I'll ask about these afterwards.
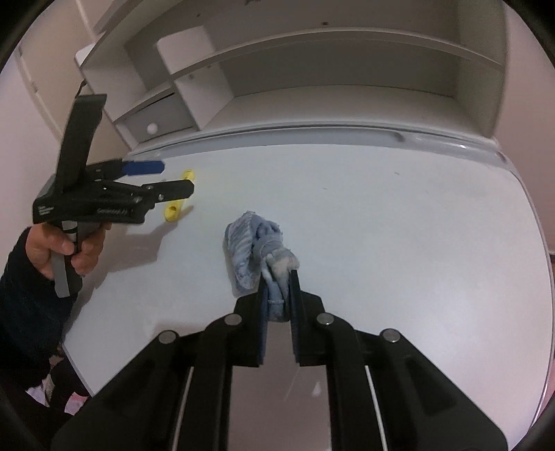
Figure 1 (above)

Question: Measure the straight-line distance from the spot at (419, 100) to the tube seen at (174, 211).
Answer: 401 mm

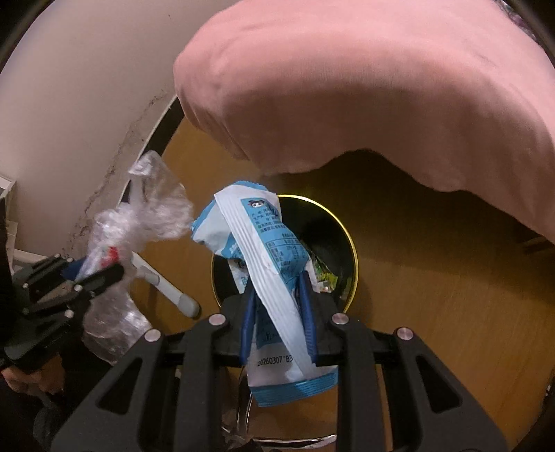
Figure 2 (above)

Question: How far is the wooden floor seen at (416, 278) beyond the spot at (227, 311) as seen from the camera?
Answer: 357 mm

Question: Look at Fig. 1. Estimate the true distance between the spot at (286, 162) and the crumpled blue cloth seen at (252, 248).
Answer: 123 mm

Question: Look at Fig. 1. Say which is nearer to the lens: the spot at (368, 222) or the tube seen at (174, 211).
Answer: the spot at (368, 222)

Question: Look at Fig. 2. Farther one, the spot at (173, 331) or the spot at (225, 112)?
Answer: the spot at (173, 331)

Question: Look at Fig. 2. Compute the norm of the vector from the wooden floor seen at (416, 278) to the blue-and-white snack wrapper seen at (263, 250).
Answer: 495 mm

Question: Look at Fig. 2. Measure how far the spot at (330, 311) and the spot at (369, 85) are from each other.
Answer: 204 mm

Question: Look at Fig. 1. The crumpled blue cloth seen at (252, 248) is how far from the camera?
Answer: 136 mm

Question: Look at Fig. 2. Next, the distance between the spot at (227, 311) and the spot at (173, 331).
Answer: 735 mm

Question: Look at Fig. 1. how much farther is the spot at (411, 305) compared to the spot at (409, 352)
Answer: 56 mm

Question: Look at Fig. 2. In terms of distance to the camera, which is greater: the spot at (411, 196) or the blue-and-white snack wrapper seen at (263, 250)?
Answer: the spot at (411, 196)

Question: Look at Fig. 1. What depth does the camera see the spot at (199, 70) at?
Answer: 288 mm

